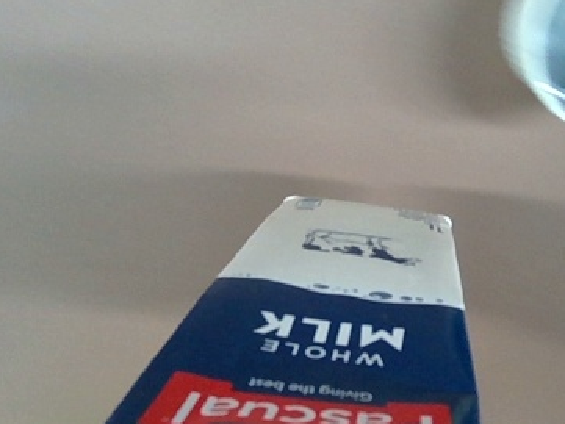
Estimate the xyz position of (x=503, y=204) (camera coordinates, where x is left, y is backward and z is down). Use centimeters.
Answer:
(-13.1, -35.1, -0.5)

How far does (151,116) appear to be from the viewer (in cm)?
38.5

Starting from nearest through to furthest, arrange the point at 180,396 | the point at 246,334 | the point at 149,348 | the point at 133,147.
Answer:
the point at 180,396, the point at 246,334, the point at 133,147, the point at 149,348

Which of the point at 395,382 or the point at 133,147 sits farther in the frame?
the point at 133,147

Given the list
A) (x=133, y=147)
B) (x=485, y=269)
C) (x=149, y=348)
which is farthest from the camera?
(x=149, y=348)

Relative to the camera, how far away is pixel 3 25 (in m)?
0.389

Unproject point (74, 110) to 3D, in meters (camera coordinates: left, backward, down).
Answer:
(0.126, -0.395, -0.061)

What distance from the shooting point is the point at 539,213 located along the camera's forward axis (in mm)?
348

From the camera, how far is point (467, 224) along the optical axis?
36.0 centimetres

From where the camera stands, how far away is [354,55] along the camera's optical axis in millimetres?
347

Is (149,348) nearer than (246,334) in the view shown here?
No

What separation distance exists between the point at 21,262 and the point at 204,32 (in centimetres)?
20.8

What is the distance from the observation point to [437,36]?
0.334m

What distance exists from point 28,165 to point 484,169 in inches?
11.29

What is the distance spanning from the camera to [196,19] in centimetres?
36.2

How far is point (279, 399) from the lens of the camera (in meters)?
0.108

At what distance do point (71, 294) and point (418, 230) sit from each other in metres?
0.300

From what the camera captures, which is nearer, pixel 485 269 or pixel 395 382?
pixel 395 382

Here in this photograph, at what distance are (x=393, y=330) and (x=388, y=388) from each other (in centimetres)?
2.5

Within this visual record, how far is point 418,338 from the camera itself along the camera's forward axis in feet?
0.439

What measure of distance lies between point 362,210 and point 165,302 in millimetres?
227

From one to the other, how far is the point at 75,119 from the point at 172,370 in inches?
12.24

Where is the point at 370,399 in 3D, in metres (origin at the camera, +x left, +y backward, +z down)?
(-0.016, -0.109, 0.035)
